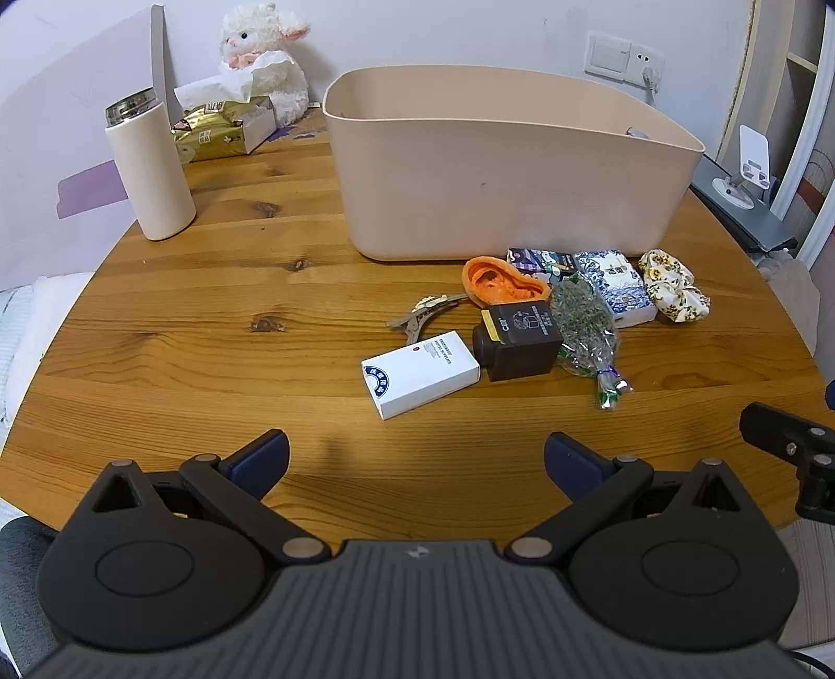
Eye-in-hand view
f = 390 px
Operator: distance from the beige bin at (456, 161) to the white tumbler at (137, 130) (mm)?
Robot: 288 millimeters
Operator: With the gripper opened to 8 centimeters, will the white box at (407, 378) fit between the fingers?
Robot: yes
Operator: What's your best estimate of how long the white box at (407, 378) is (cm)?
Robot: 6.1 centimeters
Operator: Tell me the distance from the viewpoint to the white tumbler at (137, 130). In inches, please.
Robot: 9.6 inches
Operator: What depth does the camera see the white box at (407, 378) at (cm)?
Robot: 21.2 centimeters
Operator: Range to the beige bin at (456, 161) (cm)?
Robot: 21.7 centimeters
